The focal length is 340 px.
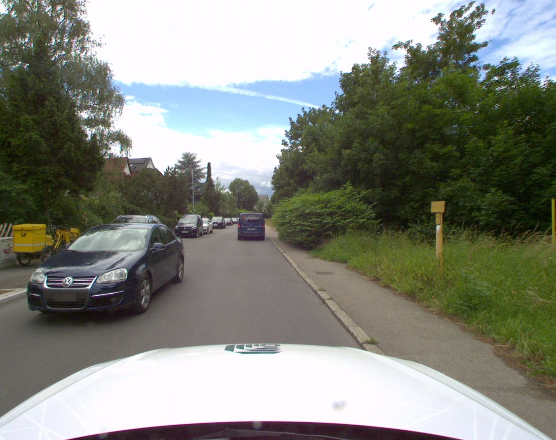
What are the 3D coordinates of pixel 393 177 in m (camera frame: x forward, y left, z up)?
(17.79, -5.73, 2.15)

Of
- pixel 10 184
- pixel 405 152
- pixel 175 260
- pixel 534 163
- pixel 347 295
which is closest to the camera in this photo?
pixel 347 295

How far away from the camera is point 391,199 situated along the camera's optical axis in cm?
1749

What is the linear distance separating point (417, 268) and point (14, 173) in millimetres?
13207

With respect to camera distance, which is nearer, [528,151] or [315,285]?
[315,285]

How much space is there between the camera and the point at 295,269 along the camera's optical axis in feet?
33.4

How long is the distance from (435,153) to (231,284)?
12.1 m

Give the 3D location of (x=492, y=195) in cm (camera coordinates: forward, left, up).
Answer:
(1229, -720, 81)

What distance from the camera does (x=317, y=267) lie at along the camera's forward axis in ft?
32.8

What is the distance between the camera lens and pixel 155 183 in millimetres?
27335

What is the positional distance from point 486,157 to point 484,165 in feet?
2.60

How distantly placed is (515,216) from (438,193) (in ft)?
9.89

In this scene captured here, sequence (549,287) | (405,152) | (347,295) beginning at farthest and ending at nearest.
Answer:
(405,152) > (347,295) > (549,287)

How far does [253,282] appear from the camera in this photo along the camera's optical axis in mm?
7913

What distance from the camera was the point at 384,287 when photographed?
709 cm

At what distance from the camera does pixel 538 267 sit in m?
5.51

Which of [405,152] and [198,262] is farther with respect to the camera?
[405,152]

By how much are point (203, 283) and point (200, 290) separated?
2.20ft

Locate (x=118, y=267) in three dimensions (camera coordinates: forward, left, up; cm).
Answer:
(532, 261, -77)

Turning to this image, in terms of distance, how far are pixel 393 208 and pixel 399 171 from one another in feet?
12.9

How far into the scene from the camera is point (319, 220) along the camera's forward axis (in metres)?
14.2

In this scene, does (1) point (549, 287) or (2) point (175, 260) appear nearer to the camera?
(1) point (549, 287)

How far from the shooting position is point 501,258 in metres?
6.26
